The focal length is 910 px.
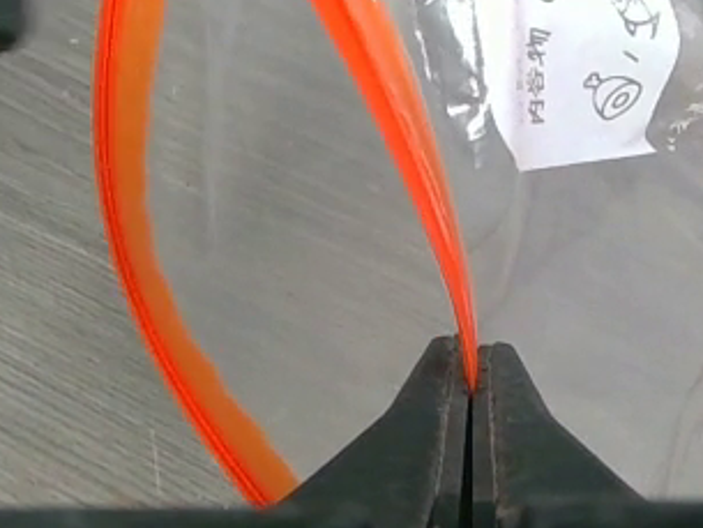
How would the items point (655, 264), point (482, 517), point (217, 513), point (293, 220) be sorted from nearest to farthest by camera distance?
point (217, 513) → point (482, 517) → point (655, 264) → point (293, 220)

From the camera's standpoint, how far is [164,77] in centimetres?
34.3

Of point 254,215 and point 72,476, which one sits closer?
point 72,476

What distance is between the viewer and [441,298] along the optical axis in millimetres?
305

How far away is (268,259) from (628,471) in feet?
0.453

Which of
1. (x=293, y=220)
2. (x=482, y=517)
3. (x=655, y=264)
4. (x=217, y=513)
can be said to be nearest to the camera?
(x=217, y=513)

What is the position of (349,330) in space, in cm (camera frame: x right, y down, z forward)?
(0.0, 2.2, 30.4)

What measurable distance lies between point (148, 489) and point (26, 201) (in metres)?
0.111

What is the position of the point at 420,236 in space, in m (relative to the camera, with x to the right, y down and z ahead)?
(0.025, -0.010, 0.313)

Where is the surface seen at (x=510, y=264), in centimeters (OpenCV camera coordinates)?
(5.3, 0.0, 29.7)

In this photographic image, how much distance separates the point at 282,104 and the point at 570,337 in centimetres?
13.4

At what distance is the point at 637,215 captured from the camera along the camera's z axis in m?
0.300

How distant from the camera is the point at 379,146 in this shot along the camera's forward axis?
0.327 m

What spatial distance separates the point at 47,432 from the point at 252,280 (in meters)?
0.079

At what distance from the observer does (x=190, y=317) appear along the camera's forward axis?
0.311 m

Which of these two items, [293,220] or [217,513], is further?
[293,220]

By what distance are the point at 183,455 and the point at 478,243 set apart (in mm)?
115

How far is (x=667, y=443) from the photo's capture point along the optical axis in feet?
0.908

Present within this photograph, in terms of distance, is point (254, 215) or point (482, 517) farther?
point (254, 215)

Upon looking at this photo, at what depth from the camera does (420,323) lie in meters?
0.303

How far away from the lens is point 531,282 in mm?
297

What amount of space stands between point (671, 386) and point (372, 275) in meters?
0.106

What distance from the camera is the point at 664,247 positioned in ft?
0.973
